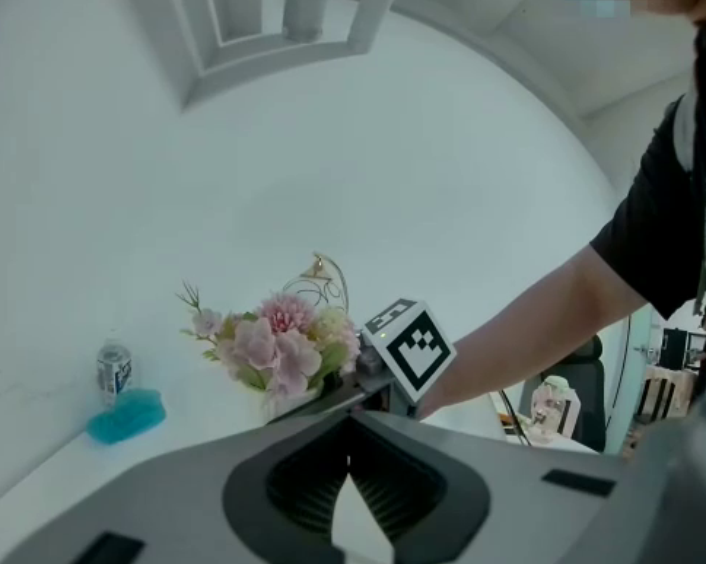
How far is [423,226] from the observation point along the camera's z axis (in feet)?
2.057

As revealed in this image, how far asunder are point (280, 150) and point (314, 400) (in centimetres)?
60.1

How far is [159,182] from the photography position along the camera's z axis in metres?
0.440

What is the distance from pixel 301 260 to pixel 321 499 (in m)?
0.496

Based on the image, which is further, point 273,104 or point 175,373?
point 273,104

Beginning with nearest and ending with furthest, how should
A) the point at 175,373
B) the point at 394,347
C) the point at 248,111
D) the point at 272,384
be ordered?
the point at 272,384 → the point at 394,347 → the point at 175,373 → the point at 248,111

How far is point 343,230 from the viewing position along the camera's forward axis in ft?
1.842

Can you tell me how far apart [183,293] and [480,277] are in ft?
2.830

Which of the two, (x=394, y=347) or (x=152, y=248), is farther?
(x=152, y=248)

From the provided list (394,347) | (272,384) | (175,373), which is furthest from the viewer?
(175,373)

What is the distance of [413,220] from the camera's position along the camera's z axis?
2.030 ft

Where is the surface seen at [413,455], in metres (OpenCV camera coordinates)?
(0.021, 0.057, 0.059)

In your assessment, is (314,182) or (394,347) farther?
(314,182)

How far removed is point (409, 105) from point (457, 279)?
613mm

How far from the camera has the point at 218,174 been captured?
0.485 m

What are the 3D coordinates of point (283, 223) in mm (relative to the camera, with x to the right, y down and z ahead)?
(-169, -146, 523)

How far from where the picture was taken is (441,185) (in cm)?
65.6

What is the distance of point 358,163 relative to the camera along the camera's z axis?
23.01 inches

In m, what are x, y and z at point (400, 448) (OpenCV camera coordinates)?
(0.017, 0.058, 0.064)

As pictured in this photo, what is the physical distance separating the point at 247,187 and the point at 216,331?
1.552 ft

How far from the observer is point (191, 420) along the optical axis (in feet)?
1.136

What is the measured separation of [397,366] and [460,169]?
0.763 m

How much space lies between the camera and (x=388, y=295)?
584 mm
